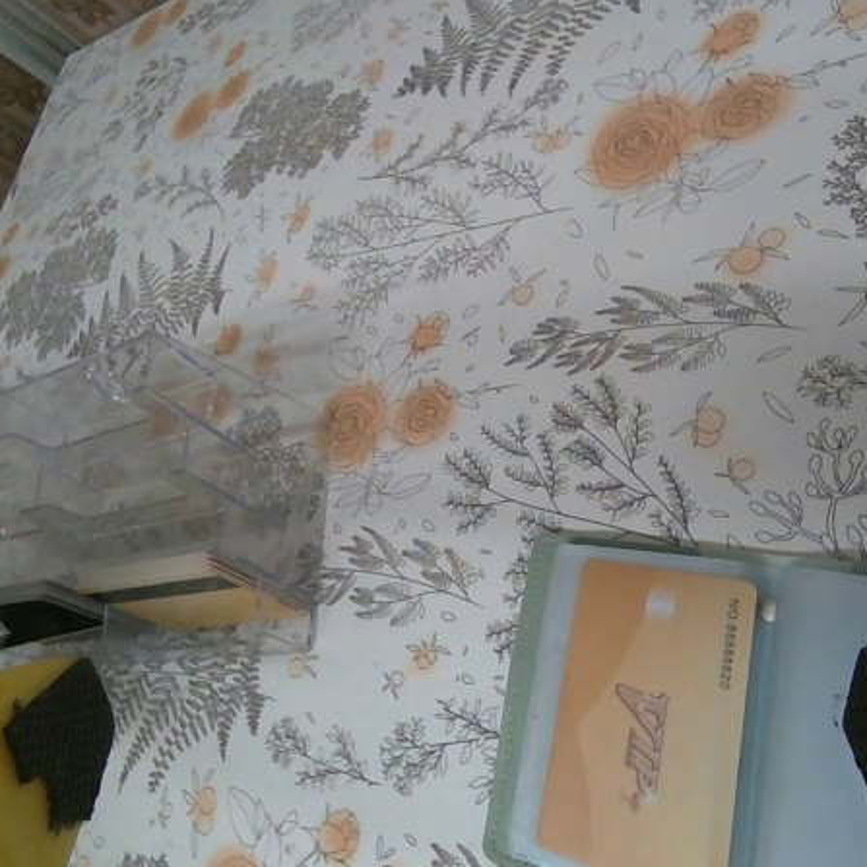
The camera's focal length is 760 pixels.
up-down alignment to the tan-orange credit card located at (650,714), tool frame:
102 mm down
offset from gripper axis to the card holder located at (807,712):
89 mm to the right, then 87 mm down
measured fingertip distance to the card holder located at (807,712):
145 mm
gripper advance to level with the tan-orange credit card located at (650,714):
89 mm
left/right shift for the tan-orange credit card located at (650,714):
51 mm to the right
